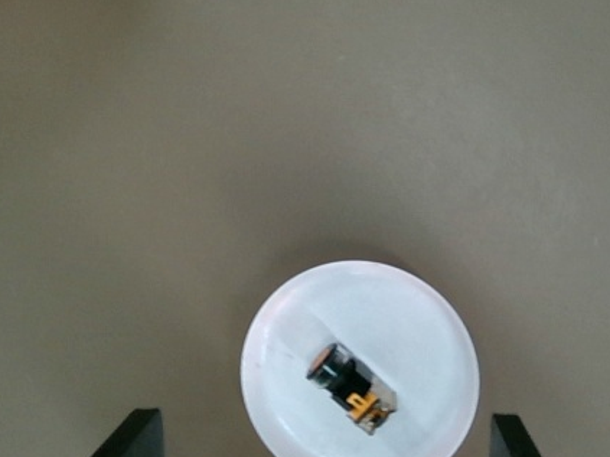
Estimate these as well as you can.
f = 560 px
Q: Checking: how far is pixel column 388, row 384 from my camera right now, in centimetres? Number only.
A: 44.0
Q: Need depth of pixel column 427, row 126 from the camera. Measure in centimetres. Number only.
A: 42.2
Q: Along the viewing direction, how far away is pixel column 436, row 78, in centimetres? Number only.
A: 41.8
Q: Depth of pixel column 172, row 316 from the viewer, in centimetres? Number only.
A: 48.4
Q: Is pixel column 574, row 283 nearer than 20 cm to the camera or not? Return a boolean.
A: False
